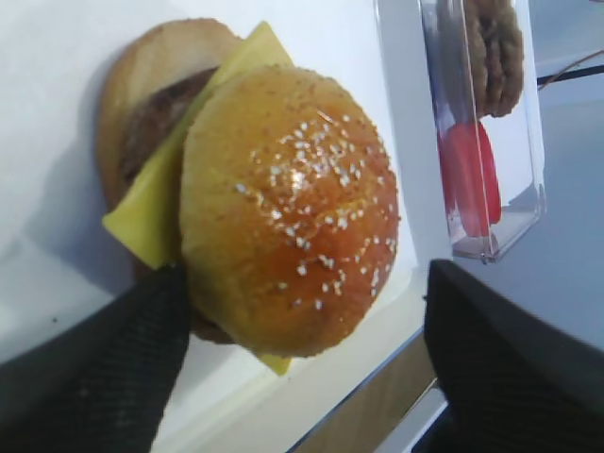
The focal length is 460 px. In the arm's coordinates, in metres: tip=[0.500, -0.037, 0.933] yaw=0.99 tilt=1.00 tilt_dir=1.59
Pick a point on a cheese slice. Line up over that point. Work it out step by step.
Cheese slice: at (143, 222)
Going straight down, the gripper lands at: (307, 311)
Gap right in the picture ~ -0.029 m
Gap up in the picture ~ 0.023 m
Picture right, in the arm's axes = (cos(yaw), sin(yaw)) = (cos(0.99), sin(0.99)) = (0.549, 0.836)
Picture up, in the arm's axes = (-sin(yaw), cos(yaw)) = (-0.836, 0.549)
Move = gap right * picture right + gap up * picture up = -0.029 * (0.549, 0.836) + 0.023 * (-0.836, 0.549) = (-0.035, -0.012) m
Goal = tip + move = (0.500, -0.037) + (-0.035, -0.012) = (0.465, -0.049) m
Distance to move = sqrt((-0.035)**2 + (-0.012)**2) = 0.037 m
Lined up before moving (within 0.02 m)? 0.037 >= 0.02, so no
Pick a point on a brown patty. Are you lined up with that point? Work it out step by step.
Brown patty: at (162, 110)
Going straight down, the gripper lands at: (307, 311)
Gap right in the picture ~ -0.021 m
Gap up in the picture ~ 0.056 m
Picture right, in the arm's axes = (cos(yaw), sin(yaw)) = (cos(0.99), sin(0.99)) = (0.549, 0.836)
Picture up, in the arm's axes = (-sin(yaw), cos(yaw)) = (-0.836, 0.549)
Move = gap right * picture right + gap up * picture up = -0.021 * (0.549, 0.836) + 0.056 * (-0.836, 0.549) = (-0.058, 0.013) m
Goal = tip + move = (0.500, -0.037) + (-0.058, 0.013) = (0.442, -0.024) m
Distance to move = sqrt((-0.058)**2 + 0.013**2) = 0.059 m
Lined up (within 0.02 m)? 0.059 >= 0.02, so no
